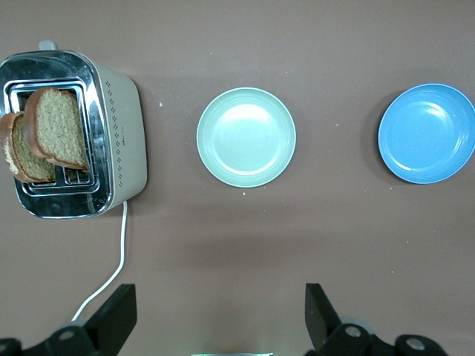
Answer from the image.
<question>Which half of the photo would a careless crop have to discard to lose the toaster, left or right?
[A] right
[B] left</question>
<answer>B</answer>
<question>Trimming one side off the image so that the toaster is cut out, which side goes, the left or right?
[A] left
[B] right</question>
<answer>A</answer>
